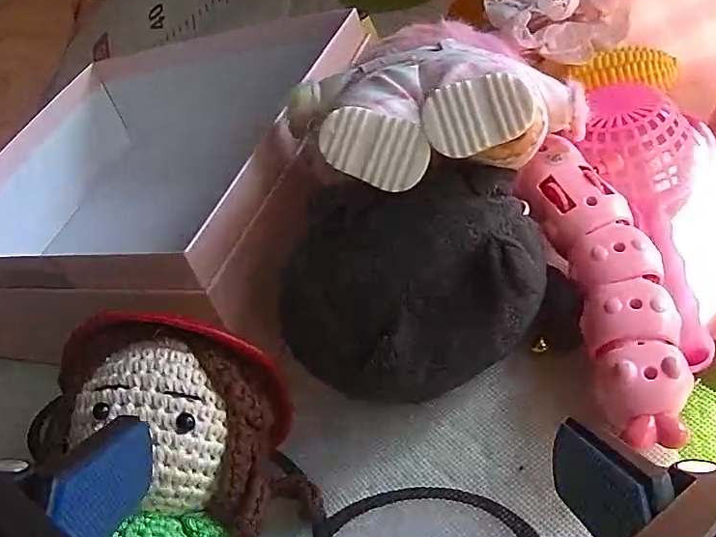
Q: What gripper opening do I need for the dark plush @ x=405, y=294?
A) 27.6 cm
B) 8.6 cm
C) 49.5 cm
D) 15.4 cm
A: B) 8.6 cm
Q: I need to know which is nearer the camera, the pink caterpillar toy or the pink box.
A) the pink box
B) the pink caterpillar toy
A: B) the pink caterpillar toy
